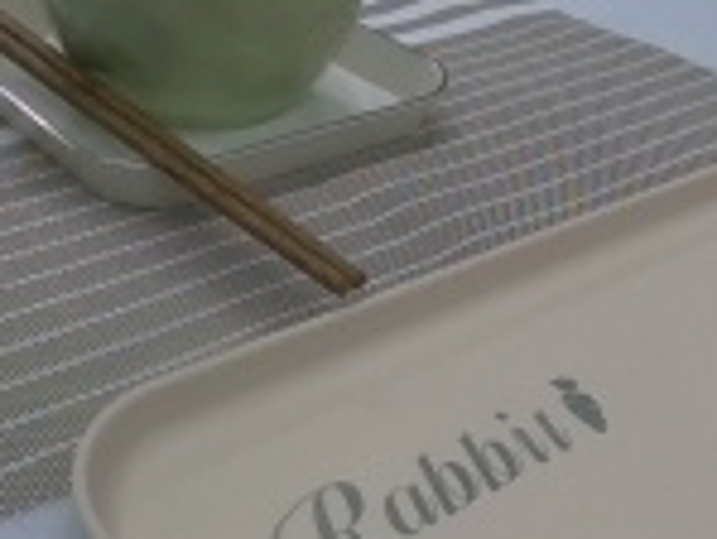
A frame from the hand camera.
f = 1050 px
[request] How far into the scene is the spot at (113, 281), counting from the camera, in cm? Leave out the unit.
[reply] 28.2
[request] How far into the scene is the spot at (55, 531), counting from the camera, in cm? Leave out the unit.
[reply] 20.1
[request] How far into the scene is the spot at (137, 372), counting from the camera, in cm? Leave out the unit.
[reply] 25.0
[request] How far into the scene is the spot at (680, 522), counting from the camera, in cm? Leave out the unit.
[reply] 23.1
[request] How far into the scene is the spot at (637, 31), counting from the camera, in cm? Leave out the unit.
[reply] 51.2
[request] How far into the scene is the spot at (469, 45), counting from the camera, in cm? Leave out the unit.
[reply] 47.1
